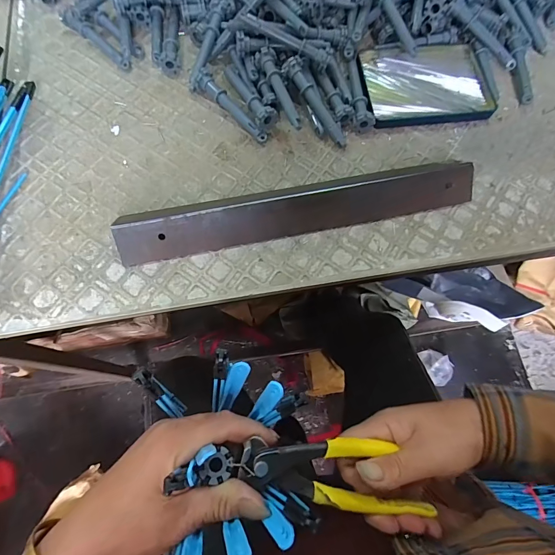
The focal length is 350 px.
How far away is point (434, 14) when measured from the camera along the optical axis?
37.0 centimetres

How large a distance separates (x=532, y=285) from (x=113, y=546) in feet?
3.05

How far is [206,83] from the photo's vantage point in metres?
0.35

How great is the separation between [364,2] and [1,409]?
1.19m

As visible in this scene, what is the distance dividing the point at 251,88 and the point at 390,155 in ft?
0.51

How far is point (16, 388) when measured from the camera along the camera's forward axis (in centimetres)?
85.4

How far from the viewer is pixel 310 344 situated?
38.89 inches

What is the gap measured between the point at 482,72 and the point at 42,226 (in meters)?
0.46

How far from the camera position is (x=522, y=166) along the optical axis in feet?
1.15

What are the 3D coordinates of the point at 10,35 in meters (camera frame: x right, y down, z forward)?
(-0.288, -0.261, 0.382)

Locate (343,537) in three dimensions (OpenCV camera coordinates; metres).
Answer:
(0.052, 0.203, 0.276)

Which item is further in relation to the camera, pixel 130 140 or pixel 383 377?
pixel 383 377

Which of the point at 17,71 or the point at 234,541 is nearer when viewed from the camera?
the point at 234,541

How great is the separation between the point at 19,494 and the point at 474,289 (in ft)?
4.19

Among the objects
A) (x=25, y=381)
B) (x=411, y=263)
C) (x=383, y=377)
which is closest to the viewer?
(x=411, y=263)

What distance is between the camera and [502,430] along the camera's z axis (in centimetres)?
25.4

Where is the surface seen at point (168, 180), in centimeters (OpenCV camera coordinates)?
(-10.2, -9.1, 33.2)

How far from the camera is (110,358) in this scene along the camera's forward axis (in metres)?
1.01

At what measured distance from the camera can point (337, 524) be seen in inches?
11.43

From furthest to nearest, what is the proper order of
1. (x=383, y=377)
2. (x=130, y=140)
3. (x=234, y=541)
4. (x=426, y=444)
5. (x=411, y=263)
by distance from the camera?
1. (x=383, y=377)
2. (x=130, y=140)
3. (x=411, y=263)
4. (x=426, y=444)
5. (x=234, y=541)

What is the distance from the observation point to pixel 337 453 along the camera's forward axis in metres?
0.25

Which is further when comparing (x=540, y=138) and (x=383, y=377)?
(x=383, y=377)

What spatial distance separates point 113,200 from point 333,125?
0.715ft
